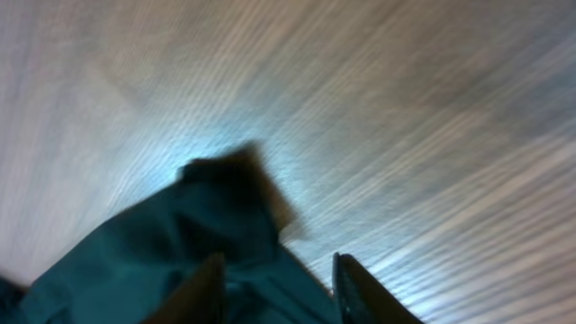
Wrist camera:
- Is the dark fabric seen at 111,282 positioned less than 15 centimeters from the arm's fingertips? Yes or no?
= No
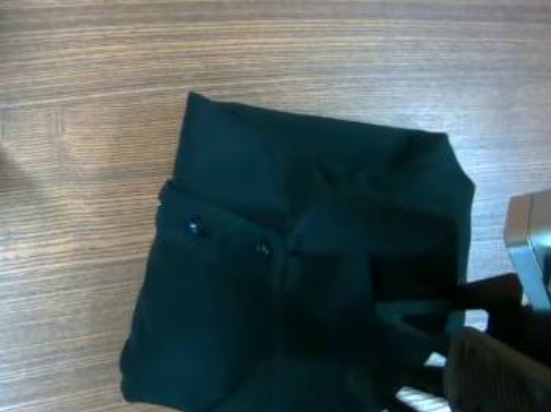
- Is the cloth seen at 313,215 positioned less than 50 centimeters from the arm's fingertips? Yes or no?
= Yes
